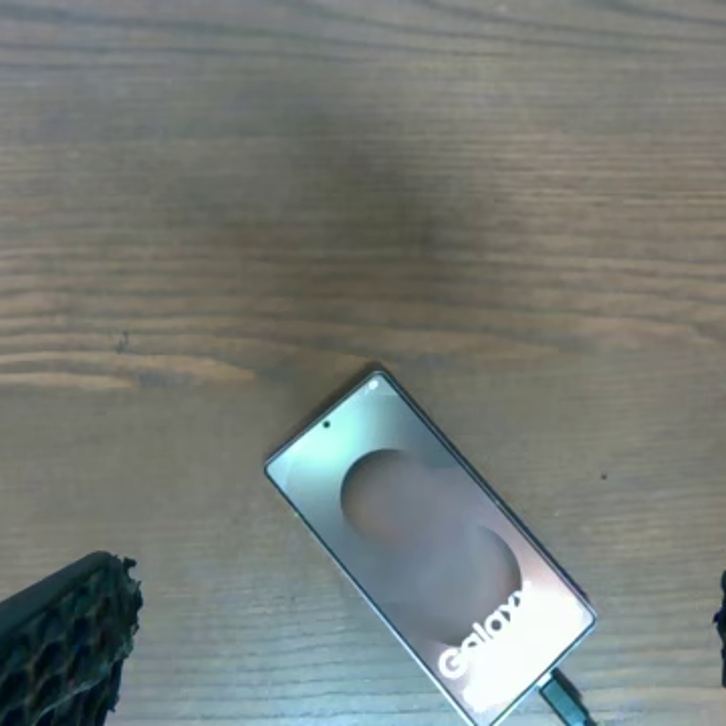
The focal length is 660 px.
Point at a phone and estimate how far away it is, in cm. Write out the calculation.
Pixel: (485, 612)
Edge pixels: (316, 417), (541, 676)
Size in pixels = √((541 - 316)² + (676 - 417)²) = 343 px
Actual size ≈ 16.1 cm
Depth = focal length · actual size / size in pixels = 660 · 16.1 / 343 = 31.0 cm
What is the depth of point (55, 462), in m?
0.318
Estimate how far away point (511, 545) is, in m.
0.315
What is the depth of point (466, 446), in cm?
33.6
